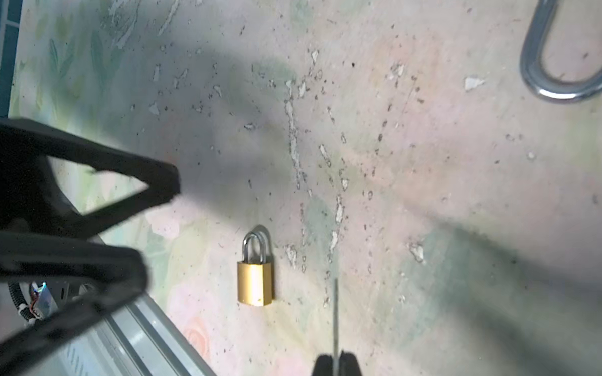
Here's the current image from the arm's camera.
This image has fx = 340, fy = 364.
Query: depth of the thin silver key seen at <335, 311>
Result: 15.6 cm.
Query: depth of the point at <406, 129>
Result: 13.4 cm.
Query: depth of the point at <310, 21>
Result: 16.6 cm.
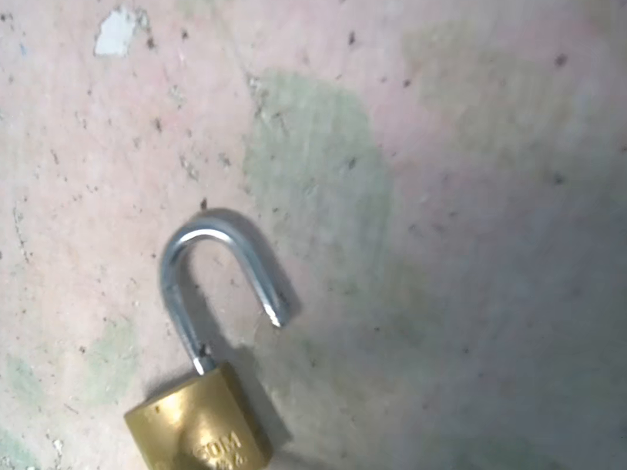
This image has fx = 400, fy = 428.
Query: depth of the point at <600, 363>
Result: 8.4 cm.
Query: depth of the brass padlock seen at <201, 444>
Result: 9.6 cm.
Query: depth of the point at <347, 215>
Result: 9.4 cm.
